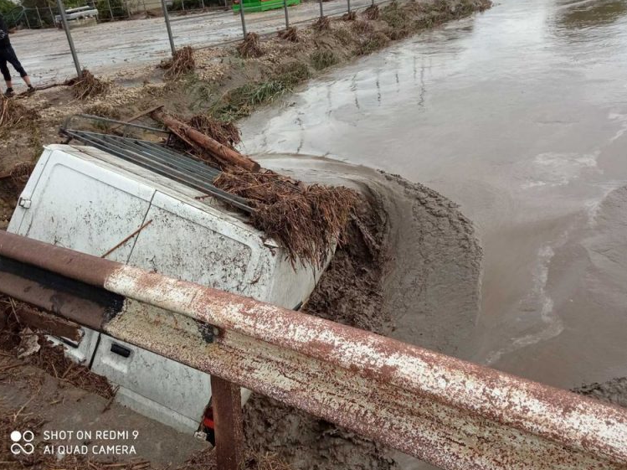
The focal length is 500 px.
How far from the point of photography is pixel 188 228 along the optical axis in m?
3.65

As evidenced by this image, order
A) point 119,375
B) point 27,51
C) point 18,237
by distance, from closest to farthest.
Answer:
point 18,237 → point 119,375 → point 27,51

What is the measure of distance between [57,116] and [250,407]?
22.2 ft

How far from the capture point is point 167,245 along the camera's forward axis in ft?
12.1

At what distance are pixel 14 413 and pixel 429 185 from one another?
5774 mm

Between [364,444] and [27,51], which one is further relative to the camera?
[27,51]

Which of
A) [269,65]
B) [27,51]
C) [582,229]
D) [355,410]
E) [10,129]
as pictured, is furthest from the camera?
[27,51]

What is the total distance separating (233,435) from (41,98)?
900 cm

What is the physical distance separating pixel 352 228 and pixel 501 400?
4.71 metres

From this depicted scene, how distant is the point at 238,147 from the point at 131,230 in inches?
229

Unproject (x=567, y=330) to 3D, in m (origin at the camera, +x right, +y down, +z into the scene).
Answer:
(2.37, 0.89, 4.65)

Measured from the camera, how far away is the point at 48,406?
297cm

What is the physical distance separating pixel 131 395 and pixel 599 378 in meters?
3.70

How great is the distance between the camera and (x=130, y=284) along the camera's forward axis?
2.08m

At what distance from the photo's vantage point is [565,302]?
16.2ft

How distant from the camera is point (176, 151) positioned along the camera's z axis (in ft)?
19.0

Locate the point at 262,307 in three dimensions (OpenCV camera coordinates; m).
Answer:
(-0.19, 0.27, 1.83)

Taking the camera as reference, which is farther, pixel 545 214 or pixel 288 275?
pixel 545 214

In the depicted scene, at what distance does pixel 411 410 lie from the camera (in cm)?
157

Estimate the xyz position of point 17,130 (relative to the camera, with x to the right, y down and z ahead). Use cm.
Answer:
(-450, -160, 754)

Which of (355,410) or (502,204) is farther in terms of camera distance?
(502,204)

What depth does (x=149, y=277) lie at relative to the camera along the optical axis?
2.08m

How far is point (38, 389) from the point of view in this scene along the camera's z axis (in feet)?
10.1
